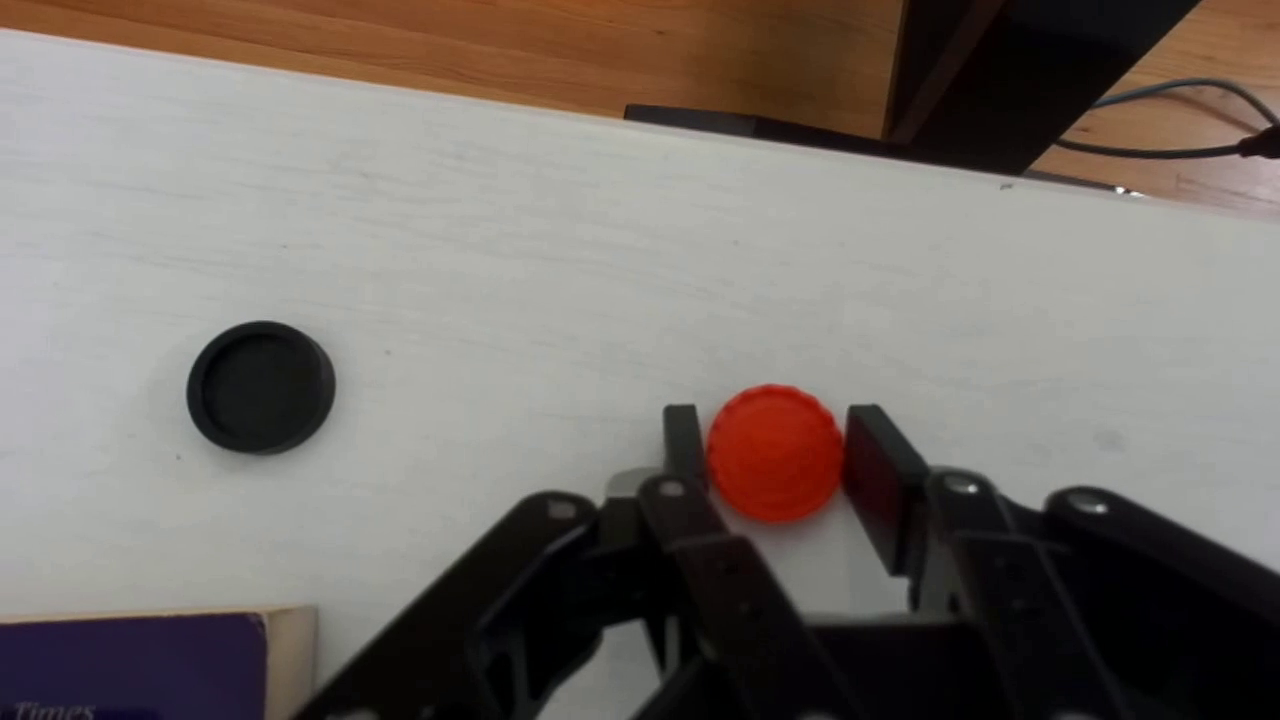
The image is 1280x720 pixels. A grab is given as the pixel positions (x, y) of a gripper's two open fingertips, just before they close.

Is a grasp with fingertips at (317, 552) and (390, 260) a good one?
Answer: No

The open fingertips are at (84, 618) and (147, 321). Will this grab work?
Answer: No

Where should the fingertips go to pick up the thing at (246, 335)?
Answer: [[212, 496], [319, 291]]

